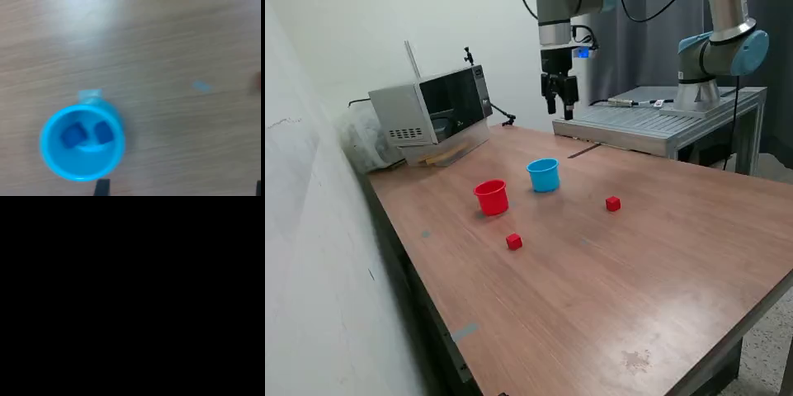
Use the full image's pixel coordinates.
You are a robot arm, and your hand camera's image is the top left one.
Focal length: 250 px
[request] Estimate the distance from the camera to the spot at x=243, y=85.
1. 85.0 cm
2. 35.6 cm
3. 23.0 cm
4. 55.0 cm
[reply] 2
[request] How far away does the blue bin near x=117, y=122 sit from the point where this was shot?
1. 30.5 cm
2. 21.4 cm
[reply] 1
[request] Does the spot at x=211, y=120 sit beyond the 20 cm mark from the camera?
1. No
2. Yes
[reply] 2
[request] What is the depth value of the spot at x=210, y=50?
1. 3.4 cm
2. 34.5 cm
3. 7.3 cm
4. 15.9 cm
[reply] 2
[request] Depth to the spot at x=187, y=38, please.
1. 34.2 cm
2. 14.9 cm
3. 22.6 cm
4. 51.9 cm
[reply] 1
[request] how far is it the spot at x=25, y=68 to the blue bin near x=117, y=122
1. 5.0 cm
2. 9.0 cm
3. 16.3 cm
[reply] 3
[request] How far are the spot at x=211, y=120 and the spot at x=243, y=85 from each other?
1. 13.5 cm
2. 6.7 cm
[reply] 2
